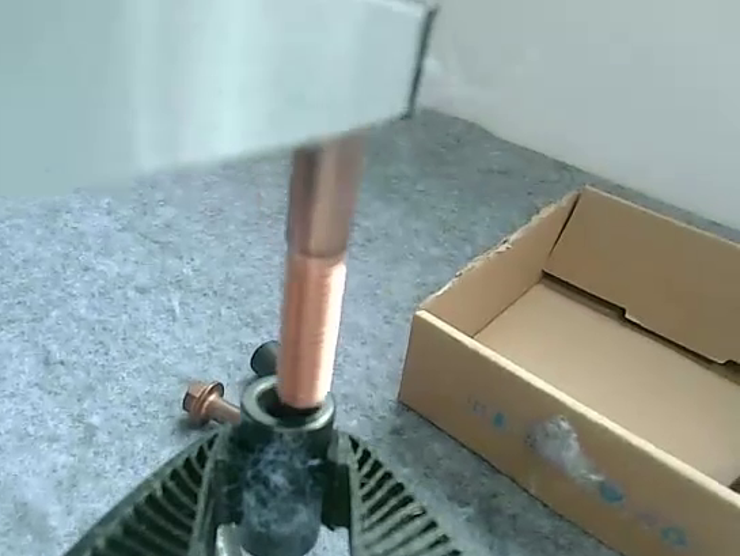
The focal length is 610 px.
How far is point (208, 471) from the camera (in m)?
0.108
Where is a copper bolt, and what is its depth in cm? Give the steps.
Pixel: (204, 404)
Edges: (182, 403), (230, 403)
Span in the image = 230 − 182 = 48 px
Real span ≈ 2.0 cm
Distance = focal length × real span / span in the image = 610 × 2.0 / 48 = 25.4 cm
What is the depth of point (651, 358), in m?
0.302
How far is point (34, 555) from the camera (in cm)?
21.3
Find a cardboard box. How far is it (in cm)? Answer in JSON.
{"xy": [575, 356], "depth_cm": 30.1}
